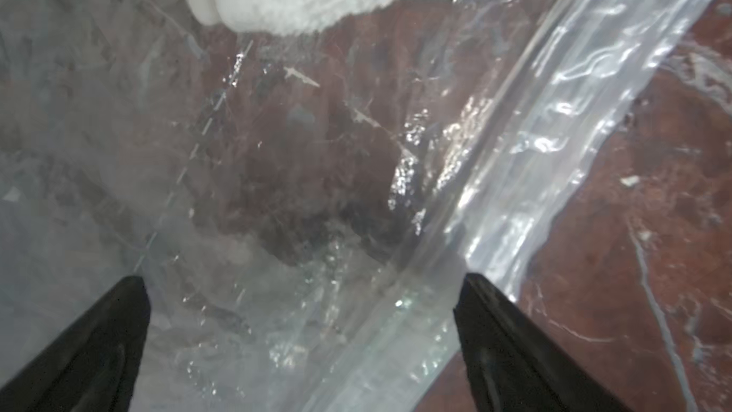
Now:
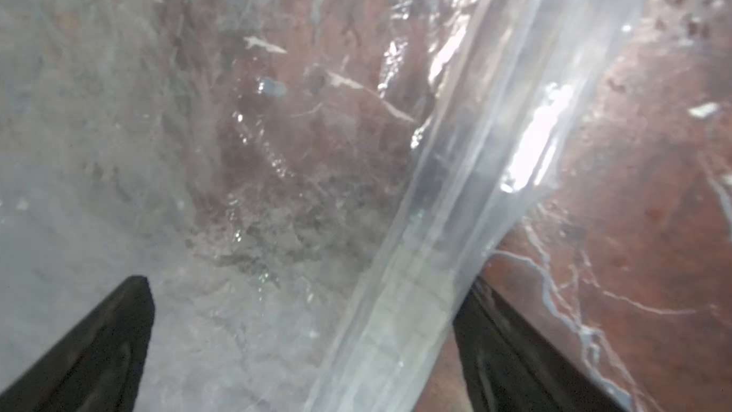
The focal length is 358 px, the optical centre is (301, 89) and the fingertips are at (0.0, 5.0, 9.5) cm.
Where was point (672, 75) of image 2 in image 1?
[612, 151]
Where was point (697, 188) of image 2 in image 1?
[621, 240]
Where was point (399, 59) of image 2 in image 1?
[418, 112]
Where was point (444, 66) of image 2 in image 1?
[456, 124]
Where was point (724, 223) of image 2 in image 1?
[637, 269]
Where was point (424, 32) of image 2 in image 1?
[440, 91]
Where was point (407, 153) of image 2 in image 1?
[414, 189]
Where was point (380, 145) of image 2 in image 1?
[392, 179]
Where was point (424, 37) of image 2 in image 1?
[441, 95]
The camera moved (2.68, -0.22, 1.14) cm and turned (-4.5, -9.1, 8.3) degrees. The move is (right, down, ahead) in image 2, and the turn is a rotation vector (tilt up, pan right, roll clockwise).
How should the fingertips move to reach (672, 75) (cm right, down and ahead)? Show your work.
In image 1: (612, 151)
Lens distortion: small
With the camera's turn undone = (612, 151) rotated by (4.5, 9.1, -8.3) degrees = (731, 73)
Shift in x = 731 - 672 = 59 px
Pixels from centre = 731 - 301 = 430 px
Depth = (focal length · move right - pixels from centre · move ahead) / shift = (358 · 2.68 - 430 · 1.14) / 59 = (959.44 - 490.2) / 59 = 469.24 / 59 = 8.0 cm
Right of the camera = (x - centre x) · depth / focal length = (672 - 301) · 8.0 / 358 = 8.3 cm
Down from the camera = (y - centre y) · depth / focal length = (75 - 89) · 8.0 / 358 = -0.3 cm
From the fingertips = (right, down, depth) - fingertips = (8.3, -0.3, 8.0) - (0.0, 5.0, 9.5) = (8.3, -5.3, -1.5) cm
Between the fingers? no
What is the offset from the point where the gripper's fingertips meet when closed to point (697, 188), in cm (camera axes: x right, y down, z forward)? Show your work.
In image 1: (621, 240)
Lens distortion: small
With the camera's turn undone = (621, 240) rotated by (4.5, 9.1, -8.3) degrees = (751, 173)
Shift in x = 751 - 697 = 54 px
Pixels from centre = 751 - 301 = 450 px
Depth = (focal length · move right - pixels from centre · move ahead) / shift = (358 · 2.68 - 450 · 1.14) / 54 = (959.44 - 513) / 54 = 446.44 / 54 = 8.3 cm
Right of the camera ≈ 9.2 cm
Down from the camera ≈ 2.1 cm
From the fingertips = (right, down, depth) - fingertips = (9.2, 2.1, 8.3) - (0.0, 5.0, 9.5) = (9.2, -2.9, -1.2) cm
Between the fingers? no
